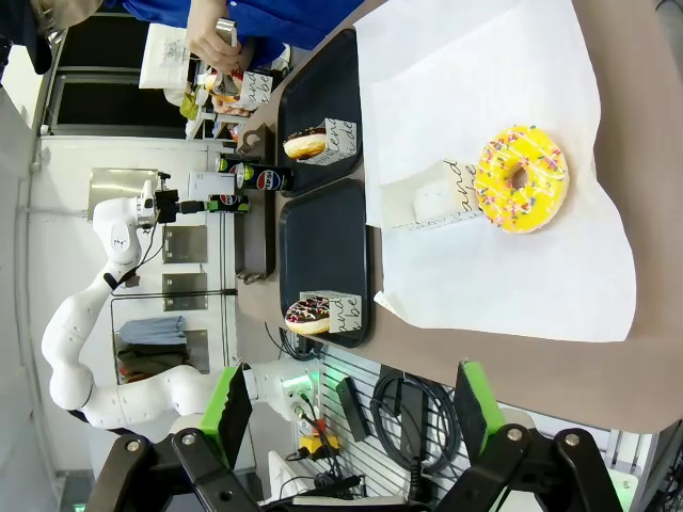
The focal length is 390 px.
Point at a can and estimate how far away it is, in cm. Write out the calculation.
Location: (250, 175)
Opposite edges: (233, 174), (292, 179)
Apparent size = √((292 − 233)² + (179 − 174)²) = 59 px
Physical size ≈ 12.0 cm
Distance from the camera = focal length × physical size ÷ apparent size = 390 × 12.0 ÷ 59 = 79.3 cm
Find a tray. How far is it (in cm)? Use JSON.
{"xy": [323, 91], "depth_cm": 67.1}
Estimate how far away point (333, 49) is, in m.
0.639
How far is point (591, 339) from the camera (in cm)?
25.3
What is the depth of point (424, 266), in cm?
43.7
